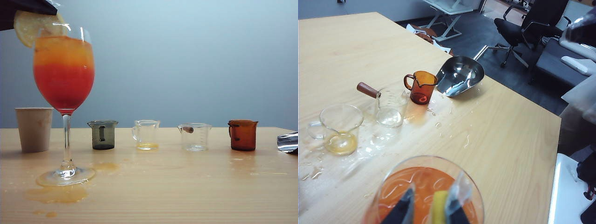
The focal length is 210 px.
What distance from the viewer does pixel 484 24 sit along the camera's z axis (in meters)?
4.03

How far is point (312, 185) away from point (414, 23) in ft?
9.82

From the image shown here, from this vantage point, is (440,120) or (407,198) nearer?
(407,198)

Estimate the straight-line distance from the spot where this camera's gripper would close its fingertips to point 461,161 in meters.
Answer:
0.33

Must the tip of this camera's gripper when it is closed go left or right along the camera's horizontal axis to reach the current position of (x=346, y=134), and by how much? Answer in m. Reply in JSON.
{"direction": "left", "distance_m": 0.175}

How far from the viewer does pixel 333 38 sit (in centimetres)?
60.4

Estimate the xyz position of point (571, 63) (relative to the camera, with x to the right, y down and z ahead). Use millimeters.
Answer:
(1446, -591, 2550)

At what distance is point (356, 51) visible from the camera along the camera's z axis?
58.8cm

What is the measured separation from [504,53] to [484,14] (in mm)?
1930

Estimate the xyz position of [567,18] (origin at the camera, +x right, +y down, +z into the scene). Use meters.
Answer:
(1.892, -1.528, 3.465)

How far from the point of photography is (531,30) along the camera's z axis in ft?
8.64

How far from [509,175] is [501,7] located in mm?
5618

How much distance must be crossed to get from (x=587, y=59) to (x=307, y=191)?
3.35m

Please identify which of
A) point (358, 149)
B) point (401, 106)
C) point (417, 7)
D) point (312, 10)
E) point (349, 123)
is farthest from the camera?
point (417, 7)

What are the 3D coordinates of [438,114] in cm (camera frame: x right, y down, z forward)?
(-3.0, 0.5, 50.1)

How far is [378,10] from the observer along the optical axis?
2325mm

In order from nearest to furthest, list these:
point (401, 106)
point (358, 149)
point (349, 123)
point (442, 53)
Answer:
point (358, 149), point (349, 123), point (401, 106), point (442, 53)

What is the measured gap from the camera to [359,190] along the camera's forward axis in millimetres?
313

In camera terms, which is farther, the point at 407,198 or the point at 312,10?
the point at 312,10

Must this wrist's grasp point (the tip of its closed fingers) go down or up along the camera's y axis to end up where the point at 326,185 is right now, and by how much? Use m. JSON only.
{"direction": "down", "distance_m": 0.065}

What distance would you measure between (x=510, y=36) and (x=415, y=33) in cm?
114.1

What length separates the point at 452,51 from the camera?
2.58 m

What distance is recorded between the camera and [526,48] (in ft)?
11.51

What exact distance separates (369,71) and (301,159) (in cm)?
28.2

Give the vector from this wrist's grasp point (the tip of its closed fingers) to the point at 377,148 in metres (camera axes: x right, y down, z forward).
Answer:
(-0.120, 0.026, 0.281)

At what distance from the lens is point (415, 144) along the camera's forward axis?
0.41m

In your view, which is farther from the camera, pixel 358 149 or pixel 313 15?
pixel 313 15
